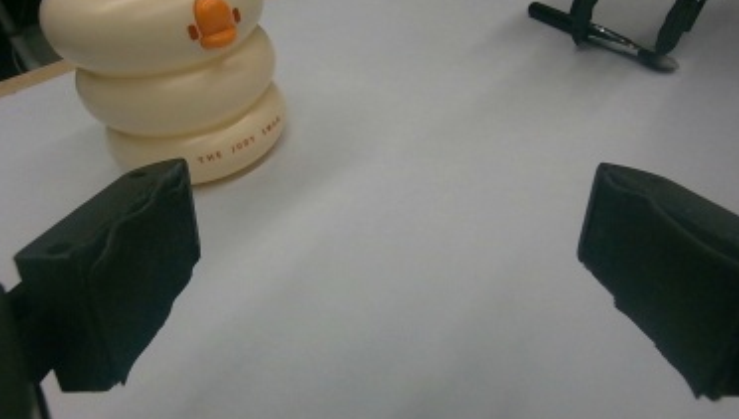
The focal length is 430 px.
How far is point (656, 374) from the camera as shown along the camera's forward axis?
142 mm

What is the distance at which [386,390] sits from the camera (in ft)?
0.468

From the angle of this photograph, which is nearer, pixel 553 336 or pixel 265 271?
pixel 553 336

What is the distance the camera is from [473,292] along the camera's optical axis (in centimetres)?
16.9

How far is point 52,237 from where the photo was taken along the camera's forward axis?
6.3cm

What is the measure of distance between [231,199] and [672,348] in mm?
190

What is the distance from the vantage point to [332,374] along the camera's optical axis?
14.7cm

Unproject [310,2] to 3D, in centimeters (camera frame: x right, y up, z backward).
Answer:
(-6.3, 22.1, -45.0)

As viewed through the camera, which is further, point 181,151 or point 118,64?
point 181,151

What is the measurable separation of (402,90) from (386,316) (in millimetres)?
179

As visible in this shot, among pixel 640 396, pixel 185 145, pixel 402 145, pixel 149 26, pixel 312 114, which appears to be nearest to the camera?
pixel 640 396

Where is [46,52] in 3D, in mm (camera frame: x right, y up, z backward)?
(-1096, 533, -1398)

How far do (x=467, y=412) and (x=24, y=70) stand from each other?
1.740 meters

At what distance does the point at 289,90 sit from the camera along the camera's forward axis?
0.995 ft

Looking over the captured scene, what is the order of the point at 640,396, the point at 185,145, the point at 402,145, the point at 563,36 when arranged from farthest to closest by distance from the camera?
the point at 563,36 → the point at 402,145 → the point at 185,145 → the point at 640,396

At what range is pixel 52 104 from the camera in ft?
1.027

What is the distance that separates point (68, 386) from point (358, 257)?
127 millimetres

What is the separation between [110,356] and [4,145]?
0.975 ft

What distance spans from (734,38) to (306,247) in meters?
0.357

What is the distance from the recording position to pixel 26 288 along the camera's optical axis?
6.0 cm

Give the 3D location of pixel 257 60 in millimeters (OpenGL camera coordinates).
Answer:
(-56, 75, -212)

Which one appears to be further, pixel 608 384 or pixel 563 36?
pixel 563 36

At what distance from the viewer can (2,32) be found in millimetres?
1247
